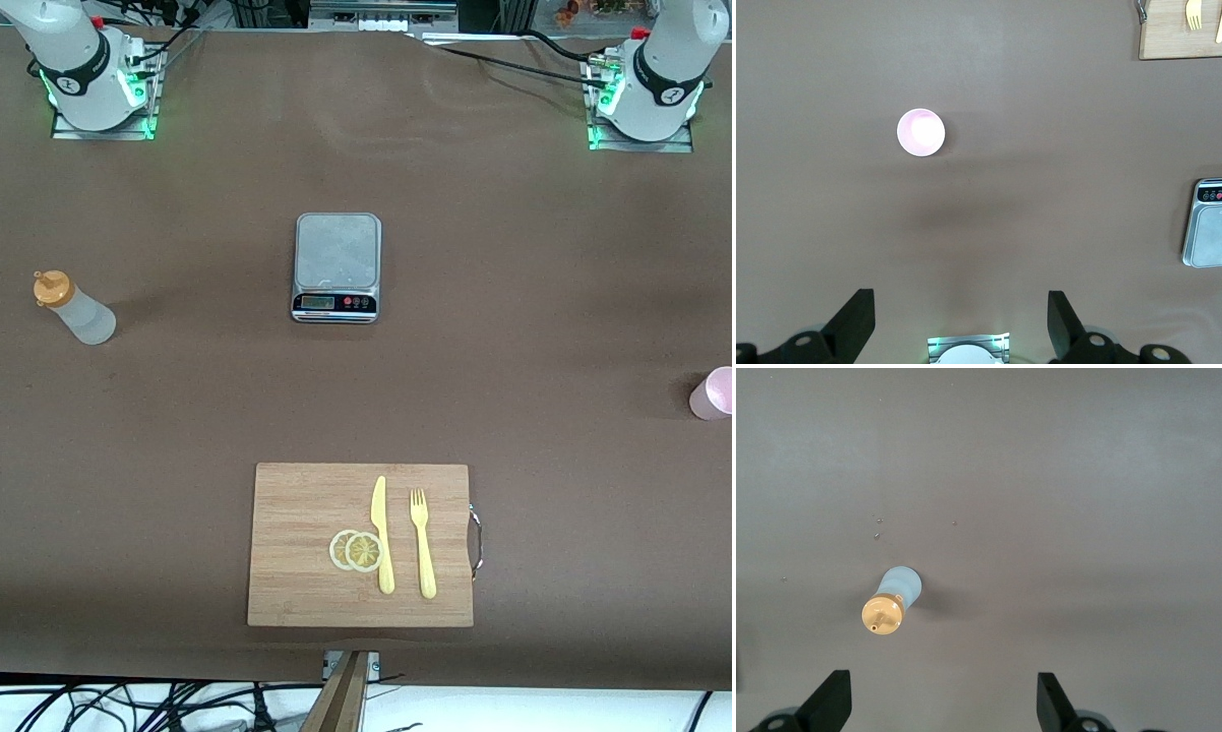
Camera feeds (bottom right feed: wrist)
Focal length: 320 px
Left or right of the gripper: the sauce at <891, 603>? Answer: left
How far should I advance the hand so its fingertips are level with the sauce at <891, 603> (meters)? Digits only. Answer: 0.252
